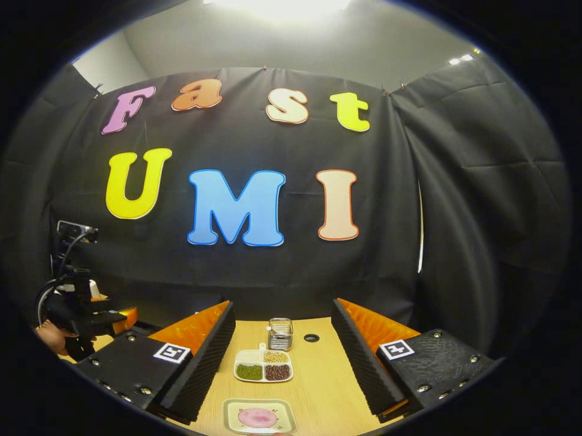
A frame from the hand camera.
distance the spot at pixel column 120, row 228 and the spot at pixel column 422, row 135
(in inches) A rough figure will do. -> Roughly 52 inches
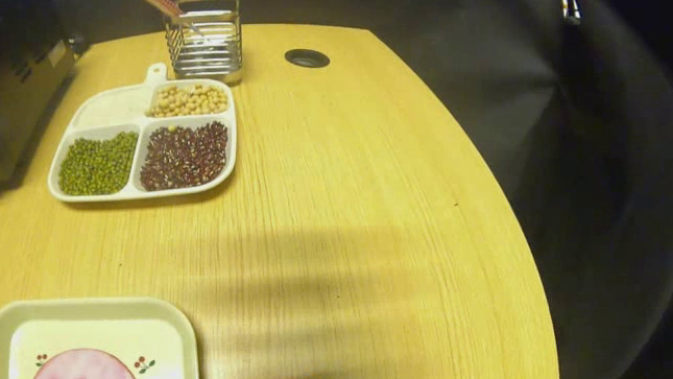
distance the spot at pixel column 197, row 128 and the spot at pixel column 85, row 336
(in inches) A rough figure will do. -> Roughly 8 inches
